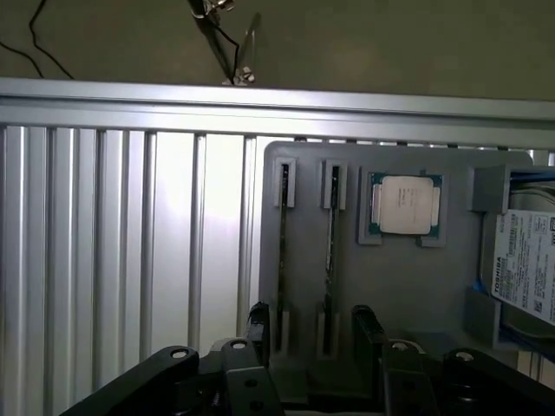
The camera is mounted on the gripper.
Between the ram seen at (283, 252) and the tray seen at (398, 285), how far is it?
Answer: 9.3 cm or so.
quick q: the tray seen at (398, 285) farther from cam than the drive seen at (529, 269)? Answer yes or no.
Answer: Yes
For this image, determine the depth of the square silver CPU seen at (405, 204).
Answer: Depth: 24.7 cm.
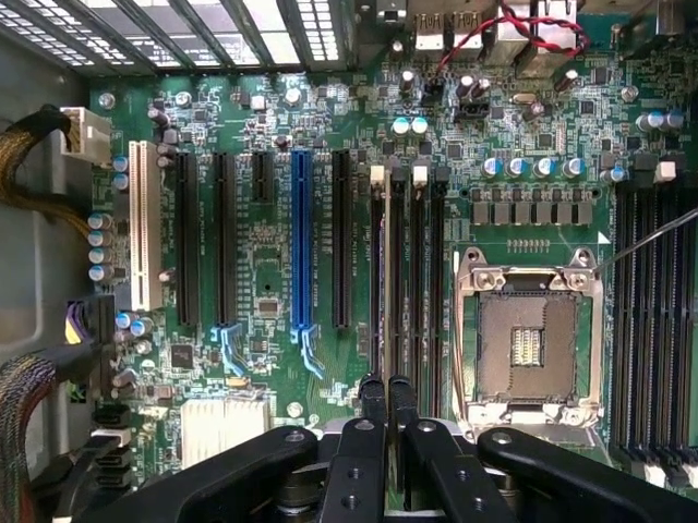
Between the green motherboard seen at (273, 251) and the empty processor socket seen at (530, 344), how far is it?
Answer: 14.3 cm or so.
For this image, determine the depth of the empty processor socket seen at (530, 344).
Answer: Depth: 22.2 cm.
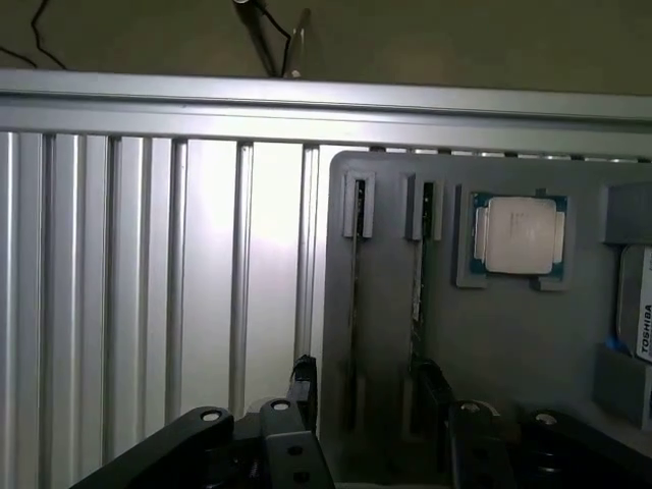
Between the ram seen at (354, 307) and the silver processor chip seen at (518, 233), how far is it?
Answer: 9.9 cm or so.
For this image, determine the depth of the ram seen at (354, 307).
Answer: Depth: 23.0 cm.
